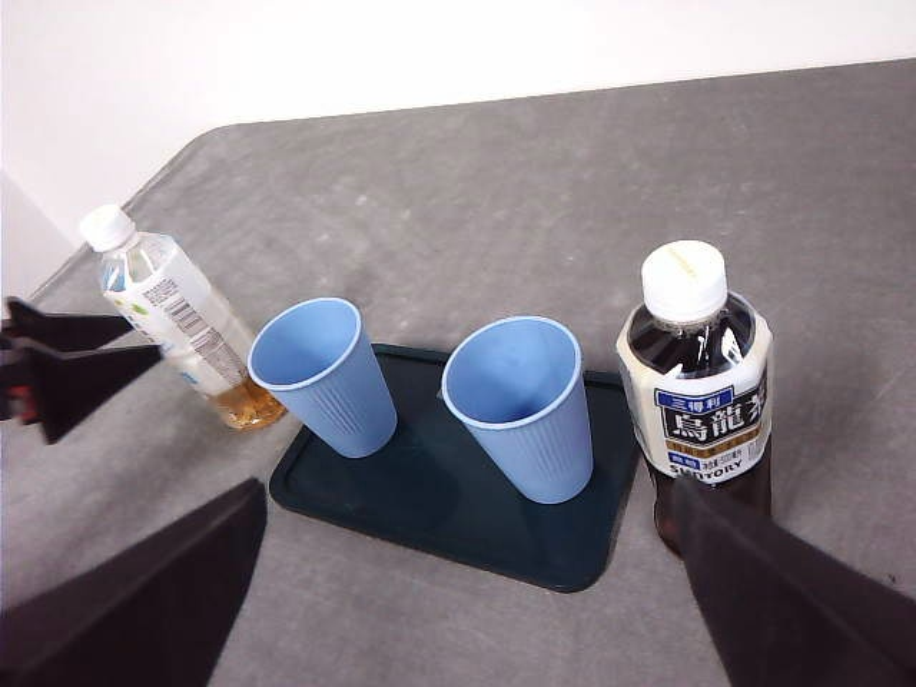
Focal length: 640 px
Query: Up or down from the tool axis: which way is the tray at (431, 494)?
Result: In the gripper's own frame, the vertical direction toward the tray at (431, 494) is down.
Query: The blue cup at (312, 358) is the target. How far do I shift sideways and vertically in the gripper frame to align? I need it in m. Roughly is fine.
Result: It's 0.12 meters to the left and 0.11 meters down.
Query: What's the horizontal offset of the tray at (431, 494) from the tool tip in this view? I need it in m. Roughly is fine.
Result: That's 0.03 meters to the left.
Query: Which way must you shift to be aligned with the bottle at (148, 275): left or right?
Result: It's left for the bottle at (148, 275).
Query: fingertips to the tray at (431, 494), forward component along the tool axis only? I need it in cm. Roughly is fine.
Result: About 28 centimeters along the axis.
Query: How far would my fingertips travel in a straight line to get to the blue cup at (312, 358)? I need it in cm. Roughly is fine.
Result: My estimate: 38 centimeters.
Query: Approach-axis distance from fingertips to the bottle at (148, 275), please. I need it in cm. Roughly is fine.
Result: Around 32 centimeters forward.
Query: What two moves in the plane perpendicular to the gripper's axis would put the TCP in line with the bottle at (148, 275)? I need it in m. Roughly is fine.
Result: The in-plane displacement from the gripper axis to the bottle at (148, 275) amounts to 0.22 meters to the left and 0.04 meters down.
